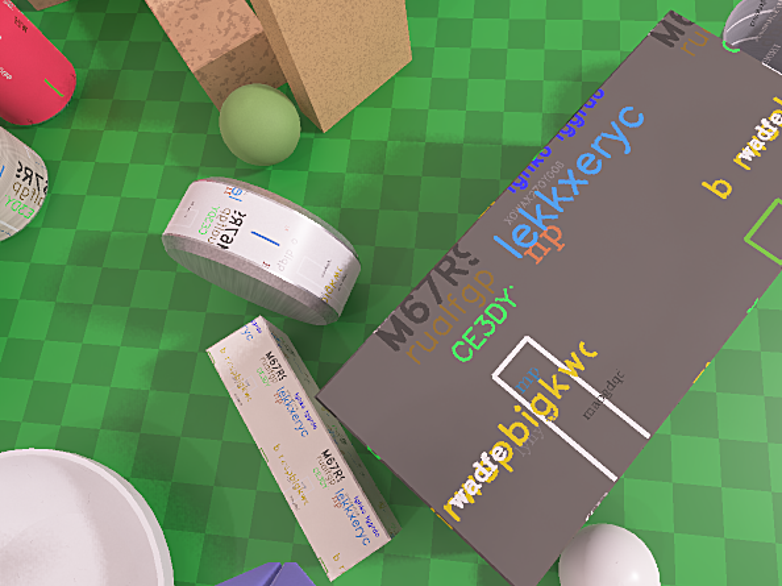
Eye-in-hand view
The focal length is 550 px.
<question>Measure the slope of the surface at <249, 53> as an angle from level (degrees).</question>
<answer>90</answer>
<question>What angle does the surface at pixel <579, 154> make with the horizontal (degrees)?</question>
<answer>0</answer>
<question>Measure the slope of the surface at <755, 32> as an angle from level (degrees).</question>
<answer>84</answer>
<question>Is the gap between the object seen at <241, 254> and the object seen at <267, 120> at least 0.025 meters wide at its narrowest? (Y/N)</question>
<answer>Y</answer>
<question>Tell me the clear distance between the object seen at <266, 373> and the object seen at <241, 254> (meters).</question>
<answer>0.009</answer>
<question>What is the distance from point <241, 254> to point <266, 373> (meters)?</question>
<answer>0.058</answer>
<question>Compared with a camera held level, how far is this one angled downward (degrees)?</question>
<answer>71</answer>
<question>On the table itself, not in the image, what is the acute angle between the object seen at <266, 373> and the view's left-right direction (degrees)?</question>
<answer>58</answer>
